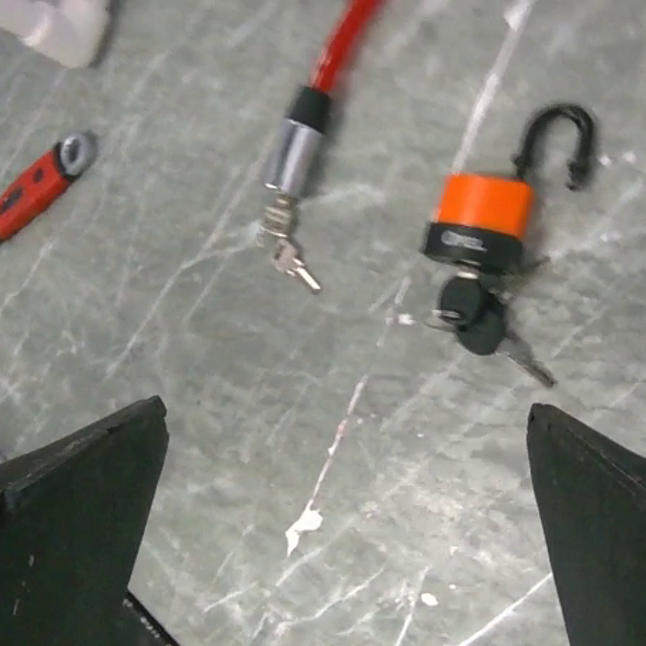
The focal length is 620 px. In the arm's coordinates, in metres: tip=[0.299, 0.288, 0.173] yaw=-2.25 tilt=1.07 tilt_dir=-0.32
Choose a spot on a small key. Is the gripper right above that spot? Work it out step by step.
Small key: pixel (286, 262)
Spot straight below the gripper: (547, 408)
Offset right in the picture ~ -0.150 m
Offset up in the picture ~ 0.084 m
Picture right, in the arm's axes = (cos(yaw), sin(yaw)) = (cos(-2.25), sin(-2.25)) = (-0.628, -0.778)
Picture up, in the arm's axes = (-sin(yaw), cos(yaw)) = (0.778, -0.628)
Move = offset right * picture right + offset up * picture up = -0.150 * (-0.628, -0.778) + 0.084 * (0.778, -0.628) = (0.160, 0.064) m
Goal = tip + move = (0.299, 0.288) + (0.160, 0.064) = (0.459, 0.352) m
Length of the move = sqrt(0.160**2 + 0.064**2) = 0.172 m
Lined up (within 0.02 m)? 0.172 >= 0.02, so no
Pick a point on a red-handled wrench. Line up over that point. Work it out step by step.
Red-handled wrench: pixel (39, 185)
Spot straight below the gripper: (547, 408)
Offset right in the picture ~ -0.387 m
Offset up in the picture ~ 0.171 m
Picture right, in the arm's axes = (cos(yaw), sin(yaw)) = (cos(-2.25), sin(-2.25)) = (-0.628, -0.778)
Picture up, in the arm's axes = (-sin(yaw), cos(yaw)) = (0.778, -0.628)
Move = offset right * picture right + offset up * picture up = -0.387 * (-0.628, -0.778) + 0.171 * (0.778, -0.628) = (0.376, 0.194) m
Goal = tip + move = (0.299, 0.288) + (0.376, 0.194) = (0.675, 0.482) m
Length of the move = sqrt(0.376**2 + 0.194**2) = 0.423 m
Lined up before the move (within 0.02 m)? 0.423 >= 0.02, so no
